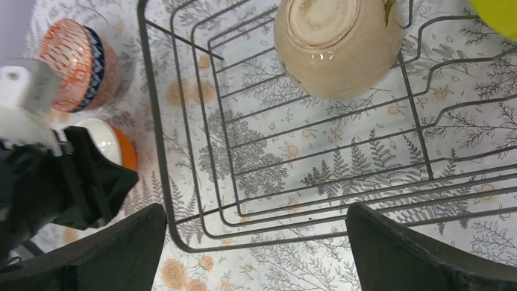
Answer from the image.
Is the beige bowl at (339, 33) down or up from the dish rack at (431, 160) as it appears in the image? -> up
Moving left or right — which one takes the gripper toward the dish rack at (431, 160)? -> right
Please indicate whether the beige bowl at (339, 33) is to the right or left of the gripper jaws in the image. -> right
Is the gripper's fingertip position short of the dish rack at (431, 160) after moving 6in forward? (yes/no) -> no
